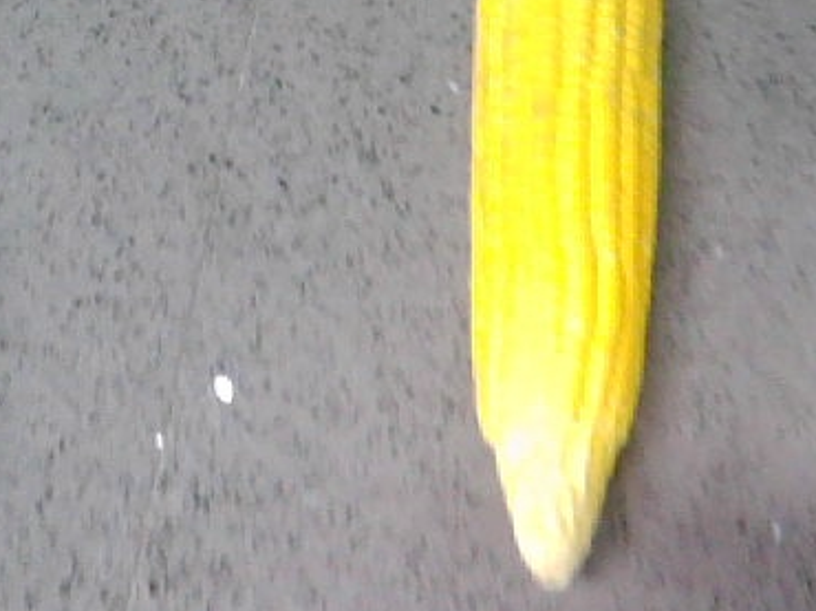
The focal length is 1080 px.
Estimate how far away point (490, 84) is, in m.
0.28
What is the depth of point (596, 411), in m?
0.26
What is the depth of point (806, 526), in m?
0.28
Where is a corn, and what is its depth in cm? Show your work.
Position in the image: (570, 14)
Endpoints: (472, 265), (651, 268)
Size in pixels = sqrt((651 - 472)^2 + (268 - 265)^2) = 179 px
Actual size ≈ 4.4 cm
Depth = focal length * actual size / size in pixels = 1080 * 4.4 / 179 = 26.5 cm
